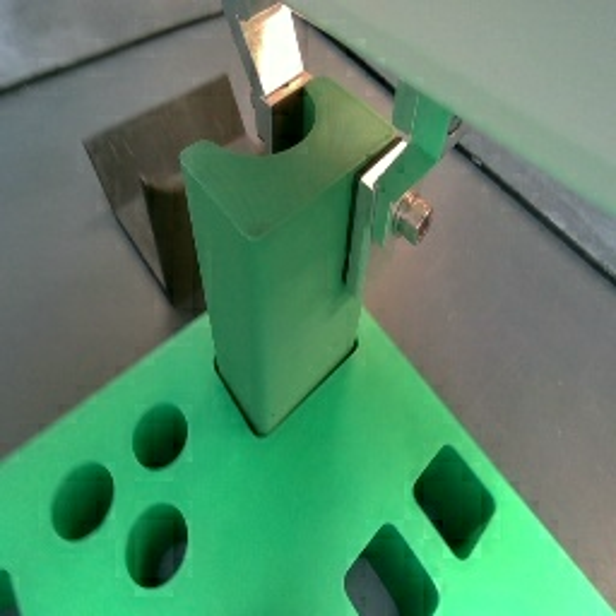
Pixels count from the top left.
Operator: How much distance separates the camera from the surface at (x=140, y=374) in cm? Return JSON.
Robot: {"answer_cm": 16.5}
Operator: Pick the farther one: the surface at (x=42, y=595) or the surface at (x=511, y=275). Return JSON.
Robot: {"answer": "surface at (x=511, y=275)"}
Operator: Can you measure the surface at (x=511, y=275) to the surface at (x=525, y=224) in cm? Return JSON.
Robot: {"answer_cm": 5.2}
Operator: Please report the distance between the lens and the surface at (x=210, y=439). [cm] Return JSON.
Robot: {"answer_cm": 15.5}
